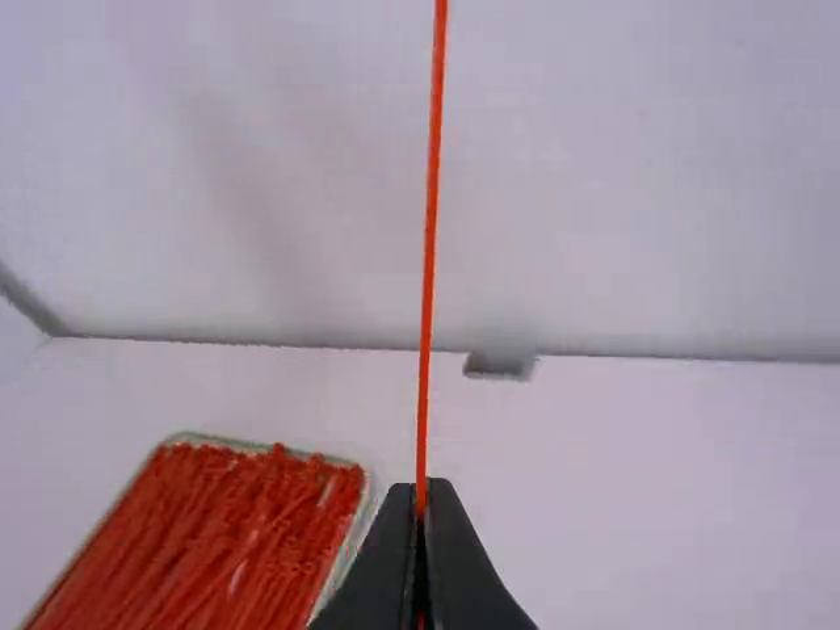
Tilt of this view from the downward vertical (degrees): 52°
